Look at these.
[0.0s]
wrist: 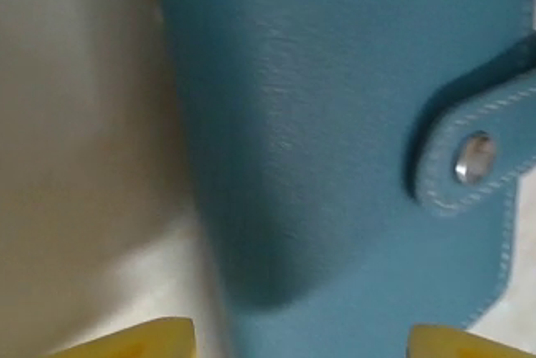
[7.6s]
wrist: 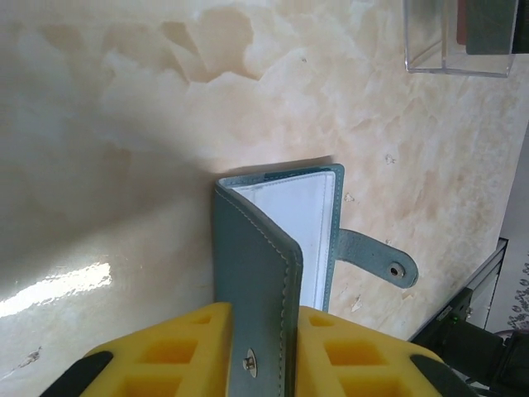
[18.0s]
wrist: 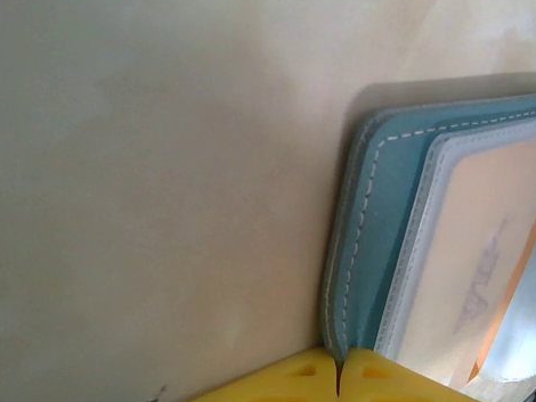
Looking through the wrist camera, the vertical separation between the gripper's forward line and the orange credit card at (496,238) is 19 mm up.
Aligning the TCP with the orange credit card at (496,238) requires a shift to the right.
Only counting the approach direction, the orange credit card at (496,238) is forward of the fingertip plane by 23 mm.
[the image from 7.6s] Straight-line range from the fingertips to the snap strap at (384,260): 115 mm.
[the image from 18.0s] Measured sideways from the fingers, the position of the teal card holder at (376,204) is 6 mm to the right.
